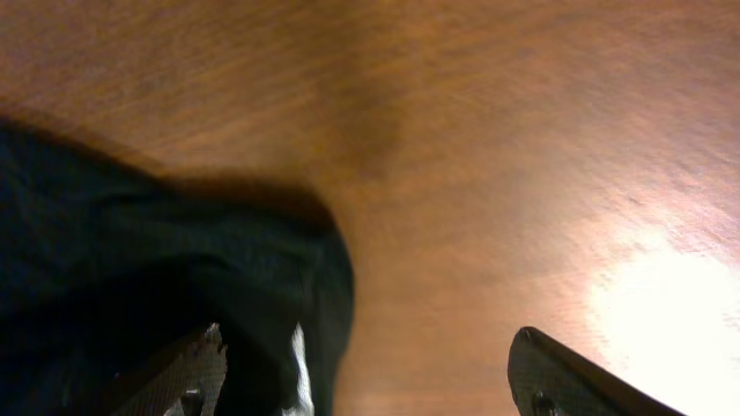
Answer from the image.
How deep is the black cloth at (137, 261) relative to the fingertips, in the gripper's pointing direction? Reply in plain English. Approx. 77 mm.
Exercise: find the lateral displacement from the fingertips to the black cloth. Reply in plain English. 109 mm to the left to line up with the black cloth.
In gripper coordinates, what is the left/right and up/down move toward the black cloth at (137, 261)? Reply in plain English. The alignment correction needed for the black cloth at (137, 261) in the gripper frame is 109 mm to the left and 26 mm down.
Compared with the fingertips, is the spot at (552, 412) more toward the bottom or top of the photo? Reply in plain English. The spot at (552, 412) is closer to the bottom edge than the fingertips.
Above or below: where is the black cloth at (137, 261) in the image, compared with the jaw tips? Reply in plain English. The black cloth at (137, 261) appears above the jaw tips in the image.
